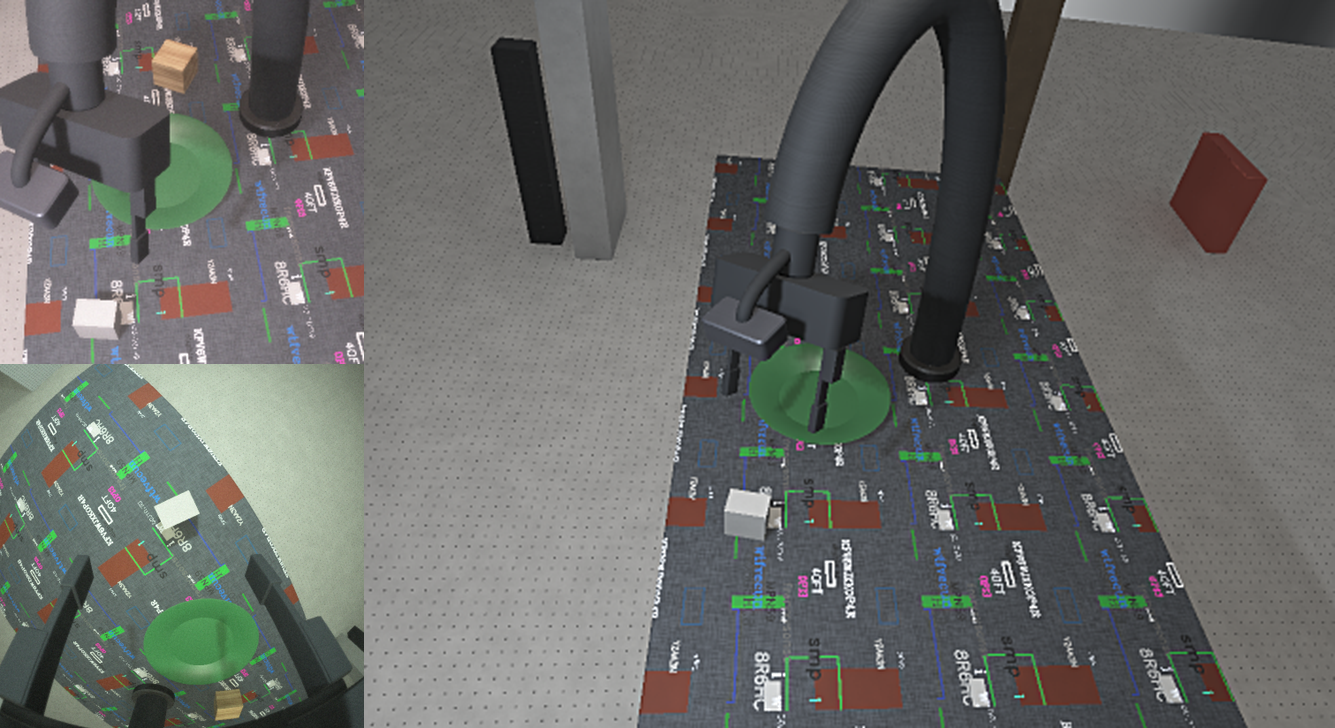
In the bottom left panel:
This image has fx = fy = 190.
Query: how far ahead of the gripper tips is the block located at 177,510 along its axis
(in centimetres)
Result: 11.6cm
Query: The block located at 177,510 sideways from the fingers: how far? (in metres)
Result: 0.015m to the right
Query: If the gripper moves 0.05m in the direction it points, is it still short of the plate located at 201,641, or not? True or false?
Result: true
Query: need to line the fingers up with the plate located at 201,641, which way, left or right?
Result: right
